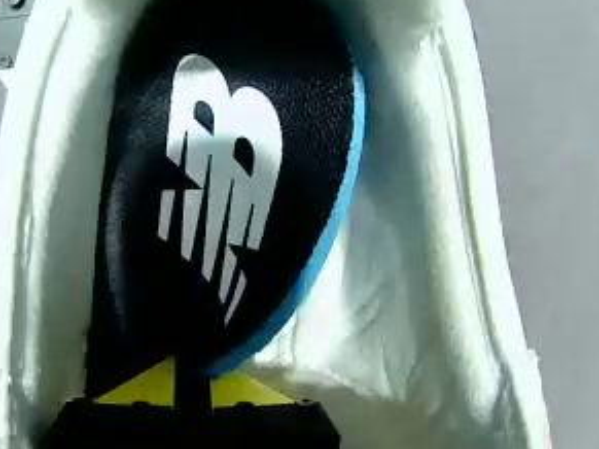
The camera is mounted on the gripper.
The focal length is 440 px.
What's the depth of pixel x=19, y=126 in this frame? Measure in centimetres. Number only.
5.8

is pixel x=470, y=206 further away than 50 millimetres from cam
yes

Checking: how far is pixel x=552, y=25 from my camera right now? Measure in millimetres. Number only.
170

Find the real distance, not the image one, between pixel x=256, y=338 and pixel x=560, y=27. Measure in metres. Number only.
0.200

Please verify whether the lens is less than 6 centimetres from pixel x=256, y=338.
no

